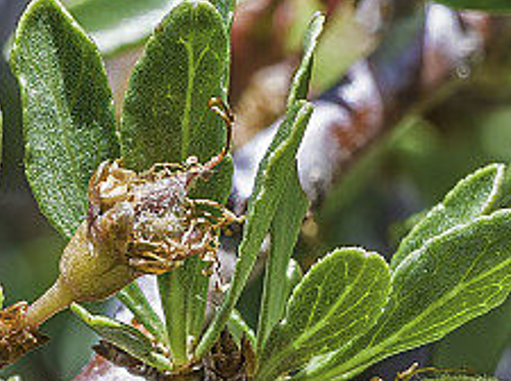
camera depth of the green leaf seen at [271, 196]	10.0 cm
the spot at pixel [96, 134] camera depth	10.3 cm
distance from camera to the spot at pixel [185, 368]	10.4 cm
range to the spot at pixel [462, 255]	9.9 cm
camera-to-spot at pixel [450, 286] distance	10.1 cm
the green leaf seen at [271, 196] ↔ the spot at pixel [450, 286] distance	0.8 cm
